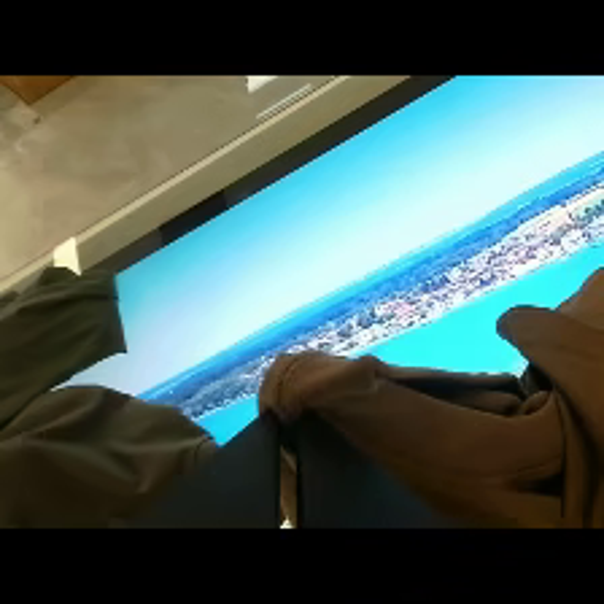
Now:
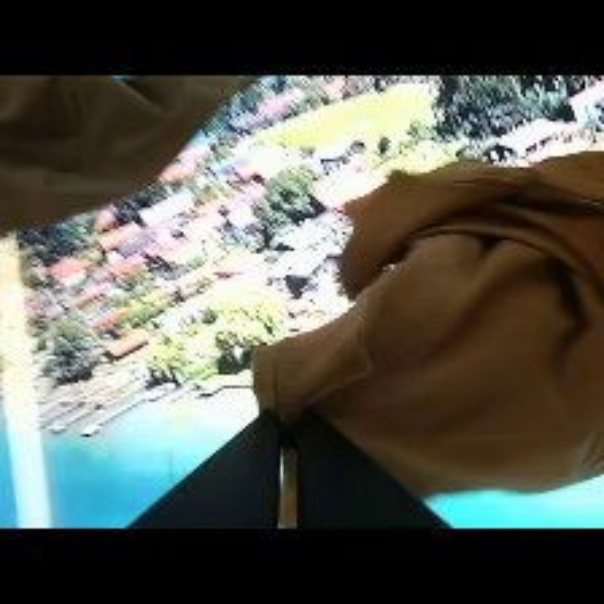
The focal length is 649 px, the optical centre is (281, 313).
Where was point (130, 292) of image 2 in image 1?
out of view
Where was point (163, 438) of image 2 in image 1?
out of view
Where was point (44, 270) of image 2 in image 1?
out of view
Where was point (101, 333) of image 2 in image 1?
out of view
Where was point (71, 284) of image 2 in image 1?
out of view
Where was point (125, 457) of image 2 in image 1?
out of view
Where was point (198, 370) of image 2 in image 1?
out of view
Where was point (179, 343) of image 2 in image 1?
out of view
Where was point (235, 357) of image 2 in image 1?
out of view
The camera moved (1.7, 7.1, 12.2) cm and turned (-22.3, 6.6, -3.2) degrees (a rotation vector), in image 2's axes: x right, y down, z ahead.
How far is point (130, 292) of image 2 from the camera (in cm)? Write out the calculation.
In image 1: out of view, so can't triangulate
Depth ≈ 52.4 cm
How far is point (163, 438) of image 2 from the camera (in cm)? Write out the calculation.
In image 1: out of view, so can't triangulate
Depth ≈ 49.4 cm
